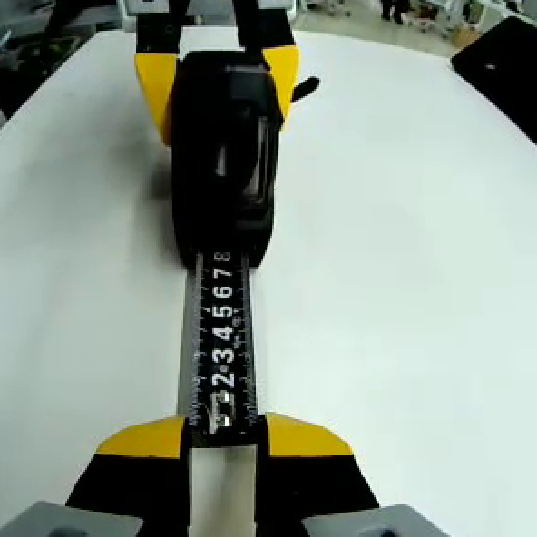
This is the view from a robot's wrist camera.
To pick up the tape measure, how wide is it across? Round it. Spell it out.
Two centimetres.
